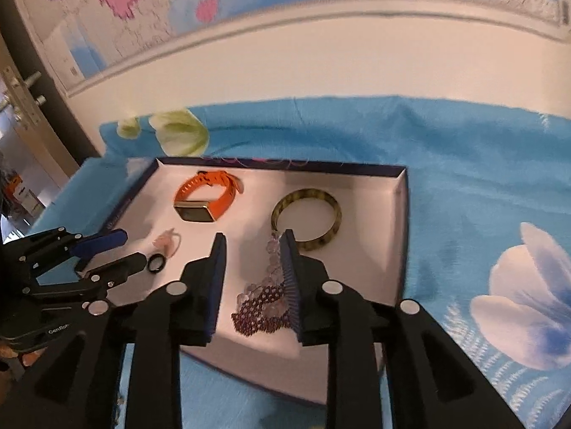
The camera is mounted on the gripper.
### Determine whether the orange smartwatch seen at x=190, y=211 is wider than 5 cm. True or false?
True.

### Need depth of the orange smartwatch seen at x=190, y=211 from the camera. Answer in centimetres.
25.2 cm.

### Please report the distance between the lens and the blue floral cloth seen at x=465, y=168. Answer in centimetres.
20.5 cm.

